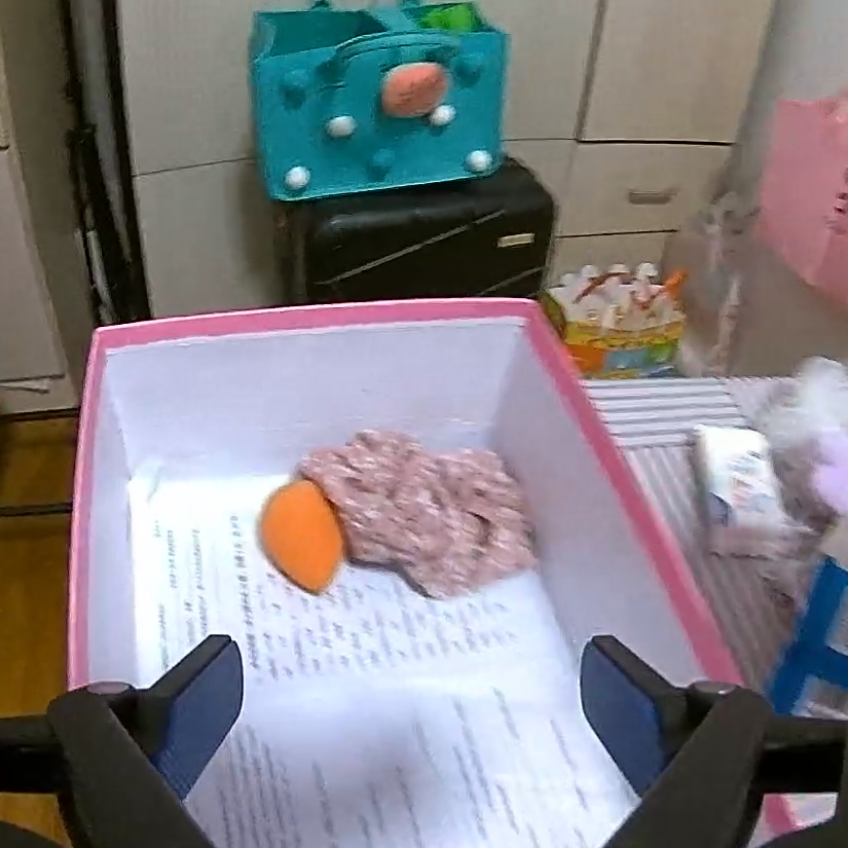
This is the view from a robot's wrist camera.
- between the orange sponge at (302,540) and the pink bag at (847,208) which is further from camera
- the pink bag
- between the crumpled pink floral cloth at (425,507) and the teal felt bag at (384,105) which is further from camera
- the teal felt bag
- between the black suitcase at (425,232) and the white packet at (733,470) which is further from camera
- the black suitcase
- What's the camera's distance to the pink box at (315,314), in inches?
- 13.2in
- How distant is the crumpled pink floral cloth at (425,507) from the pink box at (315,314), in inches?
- 3.9in
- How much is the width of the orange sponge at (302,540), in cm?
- 3.8cm
